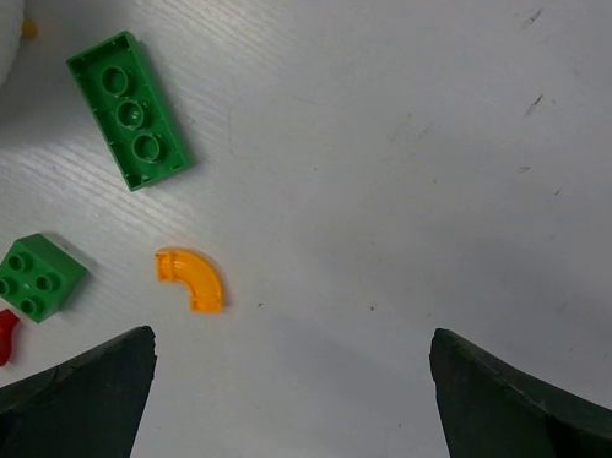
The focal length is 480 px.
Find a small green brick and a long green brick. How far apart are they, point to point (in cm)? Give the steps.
Small green brick: at (37, 278), depth ≈ 23.5 cm
Long green brick: at (130, 110), depth ≈ 22.4 cm
Difference across the image ≈ 9.3 cm
Depth difference = 23.5 - 22.4 = 1.1 cm
Total distance = √(difference across the image² + depth difference²) = √(9.3² + 1.1²) = 9.4 cm
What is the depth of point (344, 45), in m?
0.217
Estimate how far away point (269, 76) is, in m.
0.222
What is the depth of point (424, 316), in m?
0.251
